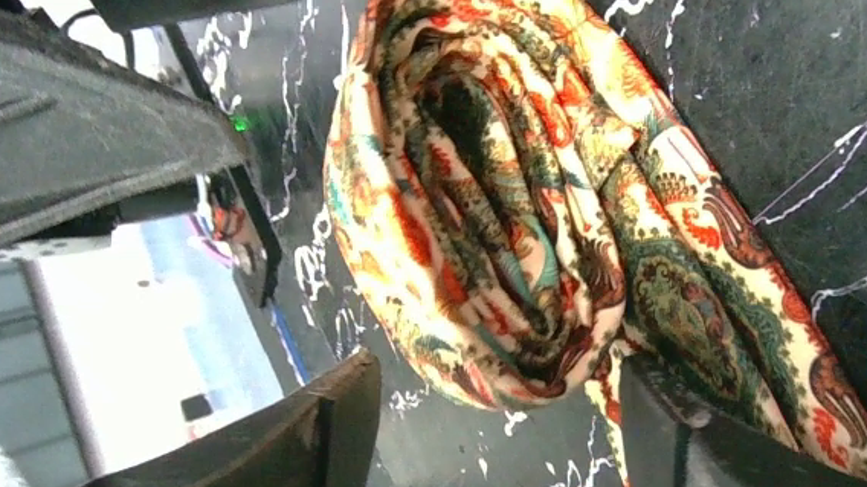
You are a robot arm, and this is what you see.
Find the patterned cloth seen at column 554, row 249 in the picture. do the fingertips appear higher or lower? The fingertips are lower in the picture.
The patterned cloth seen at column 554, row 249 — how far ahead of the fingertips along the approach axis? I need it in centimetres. Something like 1.1 cm.
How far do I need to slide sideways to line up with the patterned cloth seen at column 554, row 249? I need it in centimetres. Roughly 1.3 cm to the right for the patterned cloth seen at column 554, row 249.
